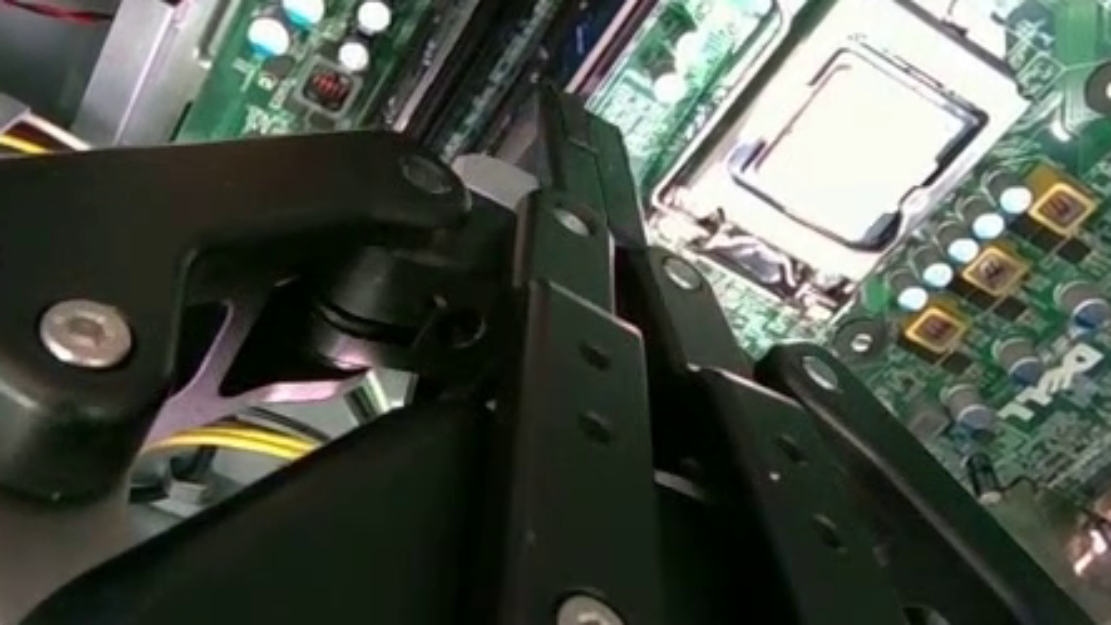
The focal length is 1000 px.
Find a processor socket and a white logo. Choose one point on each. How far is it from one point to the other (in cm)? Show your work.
Processor socket: pixel (868, 111), depth ≈ 19.3 cm
White logo: pixel (1079, 357), depth ≈ 22.9 cm
Gap in the image plane ≈ 8.2 cm
Depth gap = 22.9 - 19.3 = 3.6 cm
Total distance = √(gap in the image plane² + depth gap²) = √(8.2² + 3.6²) = 9.0 cm
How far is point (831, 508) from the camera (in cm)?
8.7
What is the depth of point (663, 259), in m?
0.130
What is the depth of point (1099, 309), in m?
0.212
